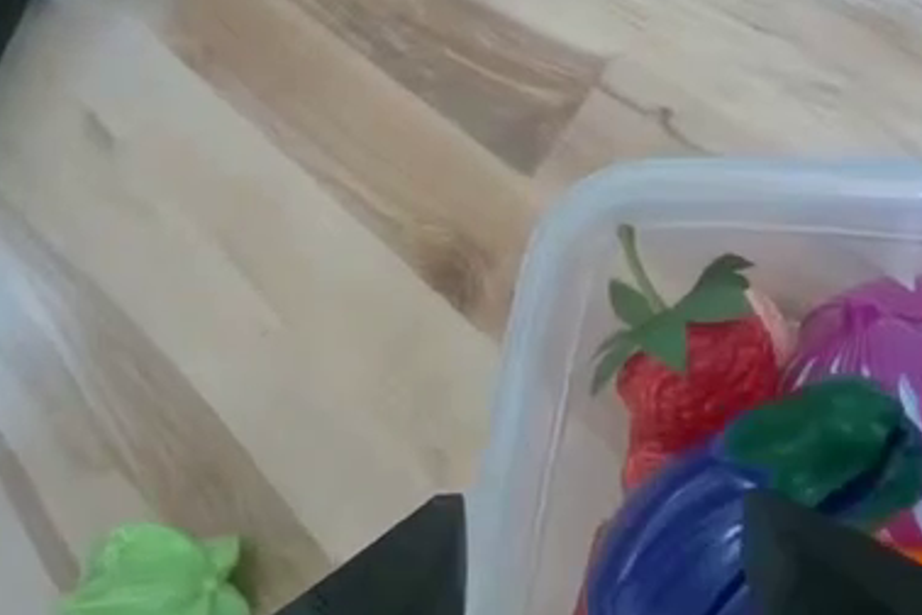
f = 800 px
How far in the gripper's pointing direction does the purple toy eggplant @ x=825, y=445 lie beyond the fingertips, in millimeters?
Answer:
22 millimeters.
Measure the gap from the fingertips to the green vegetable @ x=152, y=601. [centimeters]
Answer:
18.6 centimeters.
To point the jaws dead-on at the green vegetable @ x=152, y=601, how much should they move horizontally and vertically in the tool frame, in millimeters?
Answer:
126 millimeters left / 89 millimeters down.
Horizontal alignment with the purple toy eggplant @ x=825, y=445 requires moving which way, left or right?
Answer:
Right.
